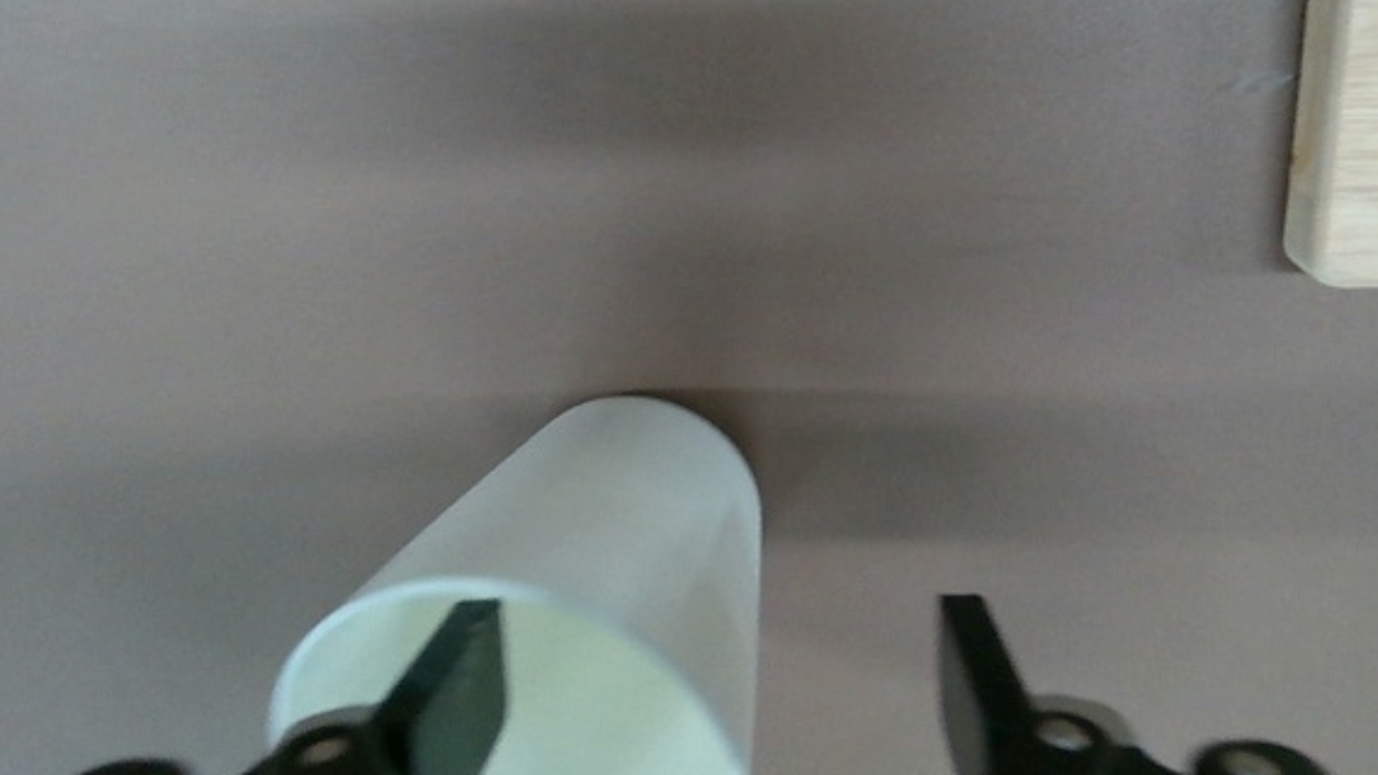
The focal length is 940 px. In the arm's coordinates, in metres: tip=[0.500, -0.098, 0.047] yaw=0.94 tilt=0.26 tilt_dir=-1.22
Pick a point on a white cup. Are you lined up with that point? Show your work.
White cup: pixel (613, 535)
Going straight down, the gripper lands at: (728, 606)
Offset right in the picture ≈ -0.016 m
Offset up in the picture ≈ 0.022 m
Picture right, in the arm's axes = (cos(yaw), sin(yaw)) = (cos(0.94), sin(0.94)) = (0.590, 0.808)
Picture up, in the arm's axes = (-sin(yaw), cos(yaw)) = (-0.808, 0.590)
Move = offset right × picture right + offset up × picture up = -0.016 × (0.590, 0.808) + 0.022 × (-0.808, 0.590) = (-0.027, 0.000) m
Goal = tip + move = (0.500, -0.098) + (-0.027, 0.000) = (0.473, -0.098) m
Length of the move = √((-0.027)² + 0.000²) = 0.027 m
Lined up (within 0.02 m)? 0.027 ≥ 0.02, so no
